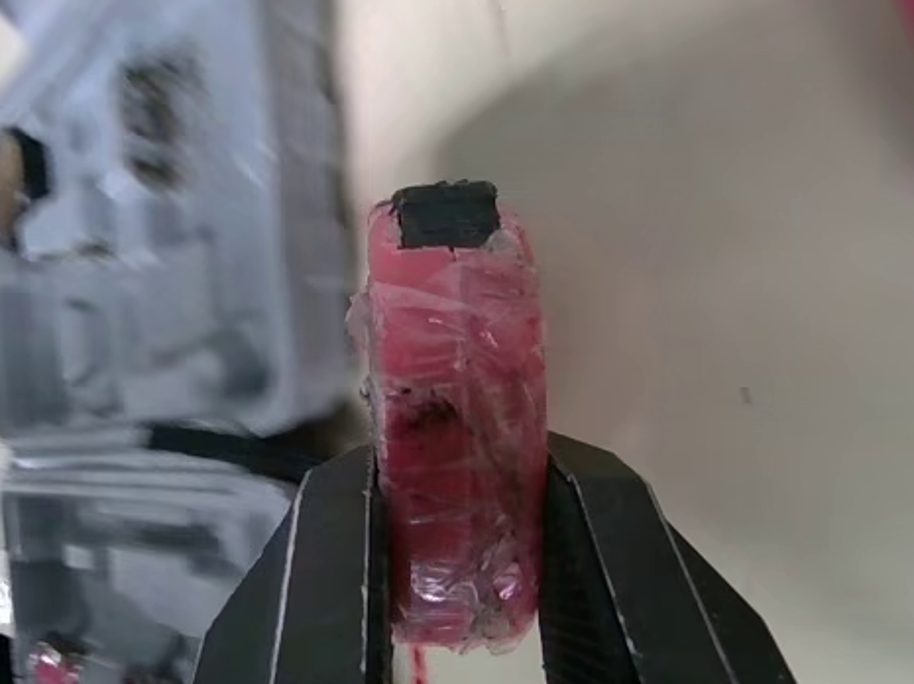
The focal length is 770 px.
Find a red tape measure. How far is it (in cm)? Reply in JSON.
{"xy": [455, 341], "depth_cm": 7.7}
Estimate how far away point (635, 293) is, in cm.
11.4
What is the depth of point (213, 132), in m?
0.173
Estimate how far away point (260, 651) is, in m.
0.061
